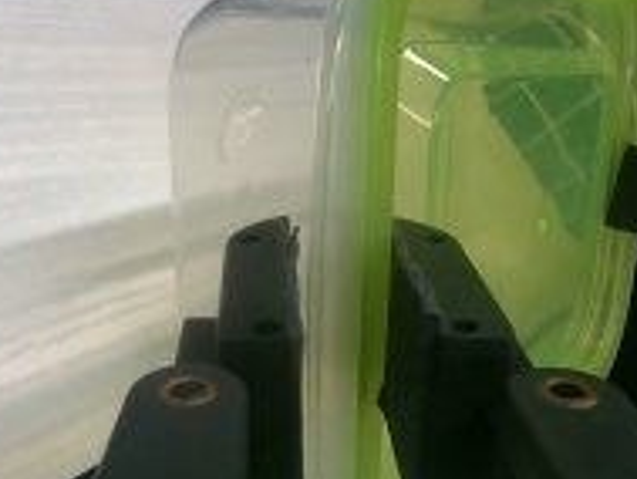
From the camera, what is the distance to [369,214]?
3.87 inches

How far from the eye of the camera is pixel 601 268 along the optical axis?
0.654ft

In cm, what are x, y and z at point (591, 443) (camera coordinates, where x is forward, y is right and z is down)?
(6.6, 2.5, 1.9)

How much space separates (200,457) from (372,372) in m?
0.038

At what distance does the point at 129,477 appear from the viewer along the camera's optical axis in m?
0.061

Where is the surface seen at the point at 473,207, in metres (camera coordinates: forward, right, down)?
(0.188, 0.039, -0.008)

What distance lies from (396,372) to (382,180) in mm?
26

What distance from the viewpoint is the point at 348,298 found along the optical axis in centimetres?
9.6

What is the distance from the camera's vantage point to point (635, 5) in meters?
0.188

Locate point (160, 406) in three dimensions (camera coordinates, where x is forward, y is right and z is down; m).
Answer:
(0.071, -0.016, 0.017)

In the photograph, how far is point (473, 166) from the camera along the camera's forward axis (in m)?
0.188

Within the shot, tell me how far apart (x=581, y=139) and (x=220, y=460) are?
0.532 feet

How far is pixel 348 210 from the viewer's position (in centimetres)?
9.9

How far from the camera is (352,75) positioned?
0.098 m

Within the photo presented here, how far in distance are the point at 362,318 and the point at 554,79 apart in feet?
0.398

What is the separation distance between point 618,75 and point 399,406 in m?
0.141

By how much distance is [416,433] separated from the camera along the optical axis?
3.34 inches

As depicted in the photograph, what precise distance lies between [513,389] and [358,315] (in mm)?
26
